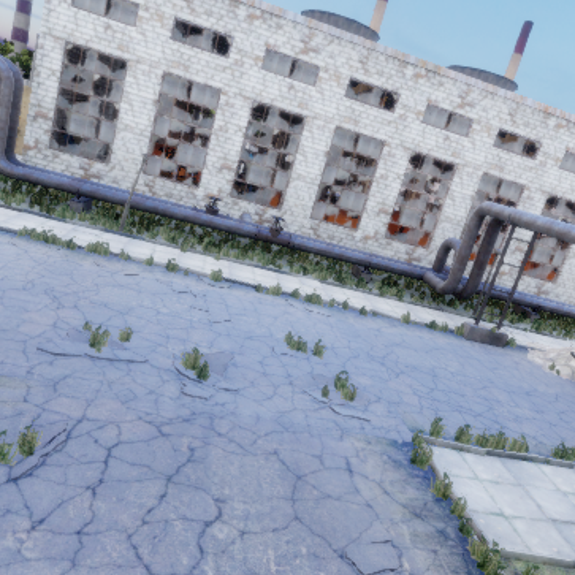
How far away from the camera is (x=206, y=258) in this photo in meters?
20.8

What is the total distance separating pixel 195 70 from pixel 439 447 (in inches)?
850

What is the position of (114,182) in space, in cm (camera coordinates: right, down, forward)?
(-869, -536, 2635)

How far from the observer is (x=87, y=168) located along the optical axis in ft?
85.3

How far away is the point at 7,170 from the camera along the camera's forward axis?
2148cm

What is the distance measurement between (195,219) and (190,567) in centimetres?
1797

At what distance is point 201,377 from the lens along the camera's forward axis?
433 inches

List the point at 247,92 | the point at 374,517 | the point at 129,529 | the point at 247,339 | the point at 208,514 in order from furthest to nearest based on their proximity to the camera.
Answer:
the point at 247,92, the point at 247,339, the point at 374,517, the point at 208,514, the point at 129,529

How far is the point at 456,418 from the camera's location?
12.5 metres

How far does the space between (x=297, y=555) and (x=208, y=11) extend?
969 inches

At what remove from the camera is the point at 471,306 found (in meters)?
25.5

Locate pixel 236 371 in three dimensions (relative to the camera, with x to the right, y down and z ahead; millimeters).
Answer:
(-1128, 1932, 11864)

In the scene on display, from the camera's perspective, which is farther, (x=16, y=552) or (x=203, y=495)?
(x=203, y=495)

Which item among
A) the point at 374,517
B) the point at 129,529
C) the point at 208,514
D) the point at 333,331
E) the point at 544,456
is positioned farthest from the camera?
the point at 333,331

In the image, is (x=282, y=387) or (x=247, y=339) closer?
(x=282, y=387)

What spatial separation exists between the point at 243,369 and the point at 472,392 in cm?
702

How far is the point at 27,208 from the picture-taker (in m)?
20.8

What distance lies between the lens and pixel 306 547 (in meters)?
7.19

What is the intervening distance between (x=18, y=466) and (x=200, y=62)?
73.3 ft

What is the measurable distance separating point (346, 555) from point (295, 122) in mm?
39980

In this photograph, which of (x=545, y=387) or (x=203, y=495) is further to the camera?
(x=545, y=387)

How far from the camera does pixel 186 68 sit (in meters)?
25.1

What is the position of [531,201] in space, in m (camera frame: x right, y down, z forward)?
(14.56, -5.10, 29.17)
